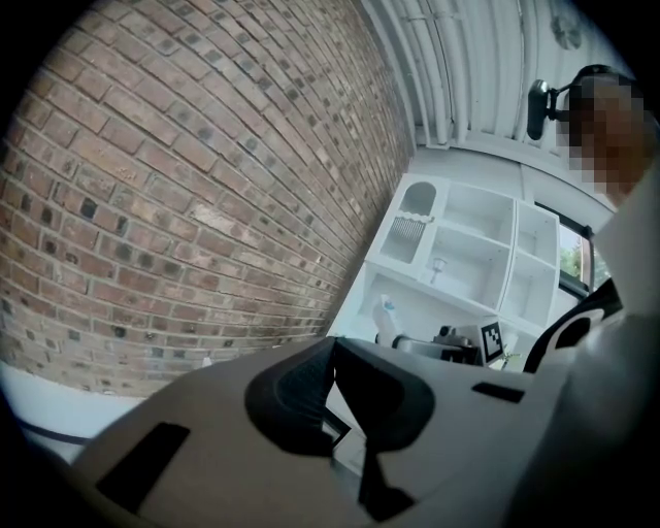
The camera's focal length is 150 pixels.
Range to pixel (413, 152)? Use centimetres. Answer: 126.4 cm
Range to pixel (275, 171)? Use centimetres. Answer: 44.5 cm
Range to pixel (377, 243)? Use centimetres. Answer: 84.8 cm
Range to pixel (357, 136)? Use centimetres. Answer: 64.8 cm
